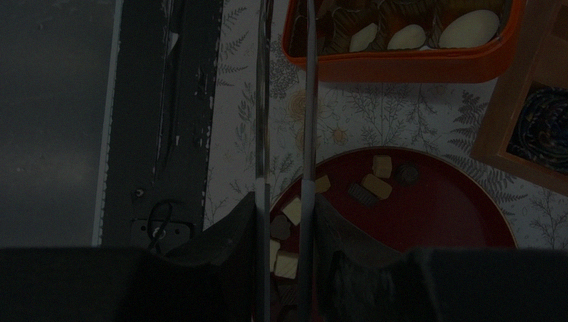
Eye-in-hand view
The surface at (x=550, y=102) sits 28.9 centimeters from the camera.
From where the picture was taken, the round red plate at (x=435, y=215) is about 33.7 centimeters away.
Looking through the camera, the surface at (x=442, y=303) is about 3.4 centimeters away.
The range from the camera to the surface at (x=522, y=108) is 29.8 centimeters.
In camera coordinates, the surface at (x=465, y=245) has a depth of 33.6 centimeters.
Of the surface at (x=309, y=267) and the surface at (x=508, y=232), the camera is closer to the surface at (x=309, y=267).
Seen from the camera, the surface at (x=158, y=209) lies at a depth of 33.9 centimeters.
